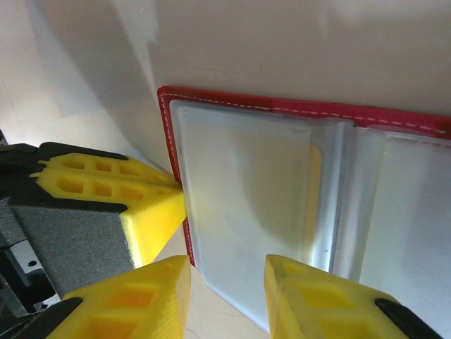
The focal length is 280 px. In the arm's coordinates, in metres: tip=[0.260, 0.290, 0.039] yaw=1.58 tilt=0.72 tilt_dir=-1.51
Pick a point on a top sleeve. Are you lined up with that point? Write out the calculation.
Top sleeve: at (246, 191)
Spot straight below the gripper: (255, 243)
Error right in the picture ≈ -0.005 m
Error up in the picture ≈ 0.021 m
Picture right, in the arm's axes = (cos(yaw), sin(yaw)) = (cos(1.58), sin(1.58)) = (-0.009, 1.000)
Picture up, in the arm's axes = (-sin(yaw), cos(yaw)) = (-1.000, -0.009)
Move = error right × picture right + error up × picture up = -0.005 × (-0.009, 1.000) + 0.021 × (-1.000, -0.009) = (-0.021, -0.005) m
New position = tip + move = (0.260, 0.290) + (-0.021, -0.005) = (0.239, 0.285) m
Length of the move = √((-0.021)² + (-0.005)²) = 0.022 m
Lined up (within 0.02 m)? 0.022 ≥ 0.02, so no
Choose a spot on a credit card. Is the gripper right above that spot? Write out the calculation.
Credit card: at (314, 173)
Spot straight below the gripper: (255, 243)
Error right in the picture ≈ 0.017 m
Error up in the picture ≈ 0.037 m
Picture right, in the arm's axes = (cos(yaw), sin(yaw)) = (cos(1.58), sin(1.58)) = (-0.009, 1.000)
Picture up, in the arm's axes = (-sin(yaw), cos(yaw)) = (-1.000, -0.009)
Move = error right × picture right + error up × picture up = 0.017 × (-0.009, 1.000) + 0.037 × (-1.000, -0.009) = (-0.037, 0.017) m
New position = tip + move = (0.260, 0.290) + (-0.037, 0.017) = (0.223, 0.307) m
Length of the move = √((-0.037)² + 0.017²) = 0.041 m
Lined up (within 0.02 m)? 0.041 ≥ 0.02, so no
